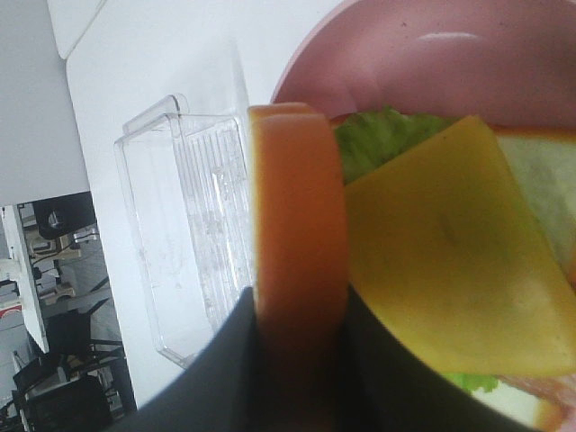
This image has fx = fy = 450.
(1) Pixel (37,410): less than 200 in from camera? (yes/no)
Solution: yes
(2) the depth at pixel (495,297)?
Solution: Somewhere near 143 mm.
